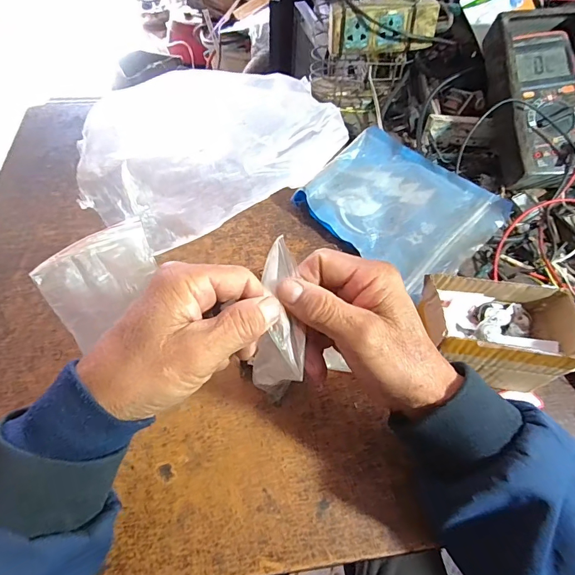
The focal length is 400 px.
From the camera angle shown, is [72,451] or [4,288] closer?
[72,451]

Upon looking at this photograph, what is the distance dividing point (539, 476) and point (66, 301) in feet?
1.136

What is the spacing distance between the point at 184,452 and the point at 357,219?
30.1 cm

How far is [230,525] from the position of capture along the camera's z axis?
11.23 inches

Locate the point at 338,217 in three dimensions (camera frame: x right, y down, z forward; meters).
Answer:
(0.059, -0.081, 0.460)

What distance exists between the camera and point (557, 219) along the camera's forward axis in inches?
17.89

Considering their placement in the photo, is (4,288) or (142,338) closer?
(142,338)

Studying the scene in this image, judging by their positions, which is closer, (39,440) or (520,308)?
(39,440)

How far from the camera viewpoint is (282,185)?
44.8 cm

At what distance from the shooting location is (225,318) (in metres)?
0.224

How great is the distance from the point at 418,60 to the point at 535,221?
11.89 inches

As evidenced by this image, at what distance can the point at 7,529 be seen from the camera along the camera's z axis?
185 mm

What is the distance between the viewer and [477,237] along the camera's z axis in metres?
0.418

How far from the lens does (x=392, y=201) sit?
0.466 m

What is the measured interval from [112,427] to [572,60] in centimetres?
63.0

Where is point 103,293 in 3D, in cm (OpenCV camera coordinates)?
(-15.5, 0.5, 33.1)

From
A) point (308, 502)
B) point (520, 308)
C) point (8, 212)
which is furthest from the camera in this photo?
point (8, 212)

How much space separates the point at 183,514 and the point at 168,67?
2291 millimetres

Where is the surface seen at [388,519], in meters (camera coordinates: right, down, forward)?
(0.075, 0.172, 0.293)

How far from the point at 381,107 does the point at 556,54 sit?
21.5 centimetres

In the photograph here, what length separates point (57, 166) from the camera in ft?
1.620

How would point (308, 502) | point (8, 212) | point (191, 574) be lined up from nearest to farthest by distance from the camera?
point (191, 574), point (308, 502), point (8, 212)

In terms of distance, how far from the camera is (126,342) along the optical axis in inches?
8.23
